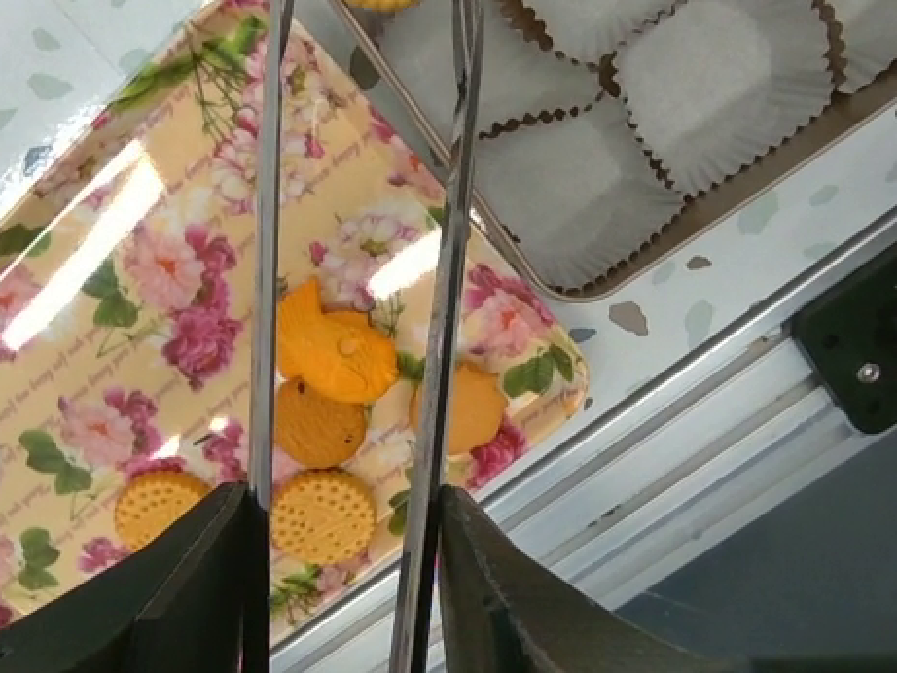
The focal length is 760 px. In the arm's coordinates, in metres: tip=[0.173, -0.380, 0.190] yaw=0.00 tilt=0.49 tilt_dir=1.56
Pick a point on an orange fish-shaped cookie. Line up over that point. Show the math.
Orange fish-shaped cookie: pixel (343, 356)
Going straight down, the gripper lands at: (356, 283)
Error right in the image ≈ -0.005 m
Error up in the image ≈ -0.025 m
Image right, in the arm's axes = (cos(yaw), sin(yaw)) = (cos(0.00), sin(0.00)) = (1.000, 0.000)
Image up, in the arm's axes = (-sin(yaw), cos(yaw)) = (0.000, 1.000)
Move = error right × image right + error up × image up = -0.005 × (1.000, 0.000) + (-0.025) × (0.000, 1.000) = (-0.005, -0.025) m
Goal = tip + move = (0.173, -0.380) + (-0.005, -0.025) = (0.168, -0.405) m
Length of the move = √((-0.005)² + (-0.025)²) = 0.025 m
Lined up already (within 0.02 m)? 0.025 ≥ 0.02, so no
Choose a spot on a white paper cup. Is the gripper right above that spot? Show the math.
White paper cup: pixel (728, 74)
Going straight down, the gripper lands at: (356, 283)
Error right in the image ≈ 0.138 m
Error up in the image ≈ 0.082 m
Image right, in the arm's axes = (cos(yaw), sin(yaw)) = (cos(0.00), sin(0.00)) = (1.000, 0.000)
Image up, in the arm's axes = (-sin(yaw), cos(yaw)) = (0.000, 1.000)
Move = error right × image right + error up × image up = 0.138 × (1.000, 0.000) + 0.082 × (0.000, 1.000) = (0.138, 0.082) m
Goal = tip + move = (0.173, -0.380) + (0.138, 0.082) = (0.311, -0.298) m
Length of the move = √(0.138² + 0.082²) = 0.161 m
Lined up (within 0.02 m)? 0.161 ≥ 0.02, so no
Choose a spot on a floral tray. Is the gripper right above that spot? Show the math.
Floral tray: pixel (80, 356)
Going straight down, the gripper lands at: (356, 283)
Error right in the image ≈ -0.117 m
Error up in the image ≈ -0.032 m
Image right, in the arm's axes = (cos(yaw), sin(yaw)) = (cos(0.00), sin(0.00)) = (1.000, 0.000)
Image up, in the arm's axes = (-sin(yaw), cos(yaw)) = (0.000, 1.000)
Move = error right × image right + error up × image up = -0.117 × (1.000, 0.000) + (-0.032) × (0.000, 1.000) = (-0.117, -0.032) m
Goal = tip + move = (0.173, -0.380) + (-0.117, -0.032) = (0.056, -0.412) m
Length of the move = √((-0.117)² + (-0.032)²) = 0.121 m
Lined up (within 0.02 m)? 0.121 ≥ 0.02, so no
